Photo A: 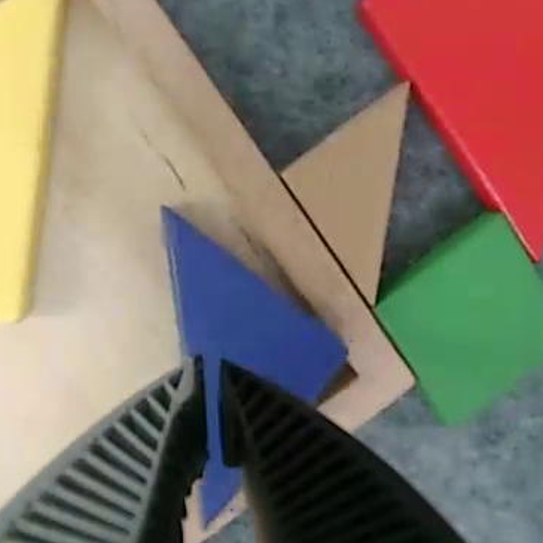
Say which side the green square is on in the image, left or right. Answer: Right.
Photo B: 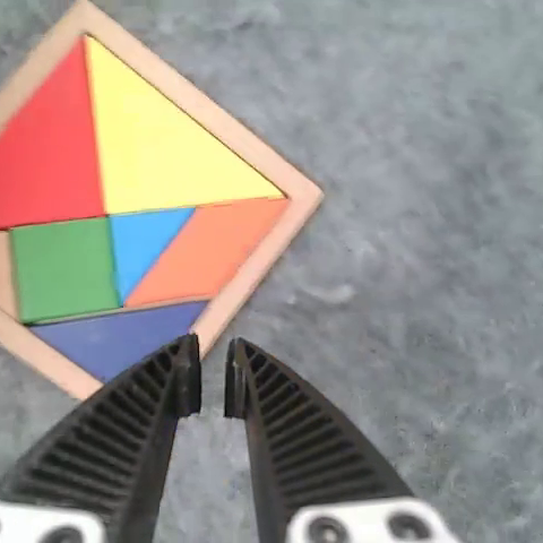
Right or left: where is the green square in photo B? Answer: Left.
